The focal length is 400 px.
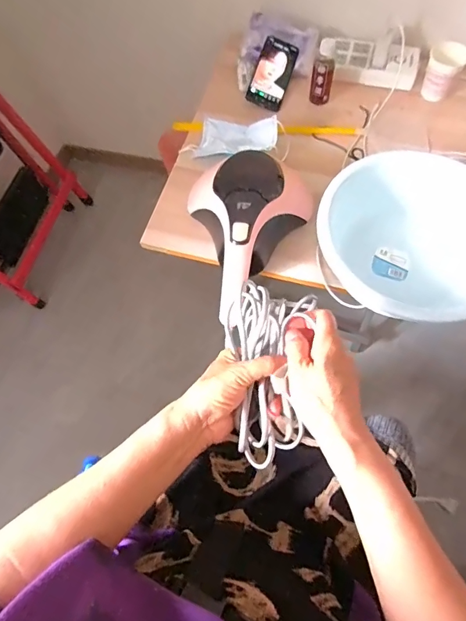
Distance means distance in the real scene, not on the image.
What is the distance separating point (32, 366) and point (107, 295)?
1.032 ft

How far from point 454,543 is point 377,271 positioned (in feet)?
3.159

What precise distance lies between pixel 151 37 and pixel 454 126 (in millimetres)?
953

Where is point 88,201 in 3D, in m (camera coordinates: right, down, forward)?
(-0.527, -0.397, 1.441)

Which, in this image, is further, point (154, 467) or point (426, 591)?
point (154, 467)

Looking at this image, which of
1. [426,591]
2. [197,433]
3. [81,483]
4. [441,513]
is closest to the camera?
[426,591]

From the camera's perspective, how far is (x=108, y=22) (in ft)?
3.755

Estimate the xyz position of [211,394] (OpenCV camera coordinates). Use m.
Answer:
(-0.021, 0.081, 0.381)

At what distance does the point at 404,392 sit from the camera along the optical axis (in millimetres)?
1163

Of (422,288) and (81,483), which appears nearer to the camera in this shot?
(81,483)

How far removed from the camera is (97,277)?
1.328 m

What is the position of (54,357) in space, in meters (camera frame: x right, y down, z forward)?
(-0.558, 0.146, 1.233)

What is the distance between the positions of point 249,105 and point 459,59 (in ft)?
1.487

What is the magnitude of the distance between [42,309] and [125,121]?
29.27 inches

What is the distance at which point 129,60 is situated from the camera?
4.166 feet

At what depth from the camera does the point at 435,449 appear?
1.103m

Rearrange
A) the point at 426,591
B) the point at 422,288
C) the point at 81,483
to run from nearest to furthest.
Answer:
the point at 426,591 → the point at 81,483 → the point at 422,288

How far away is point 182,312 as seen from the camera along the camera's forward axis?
1.265 metres

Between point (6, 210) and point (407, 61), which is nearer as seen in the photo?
point (407, 61)

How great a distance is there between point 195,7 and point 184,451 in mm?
1347

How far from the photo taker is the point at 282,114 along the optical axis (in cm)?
83.6

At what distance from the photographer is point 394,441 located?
610 mm

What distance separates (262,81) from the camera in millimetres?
839
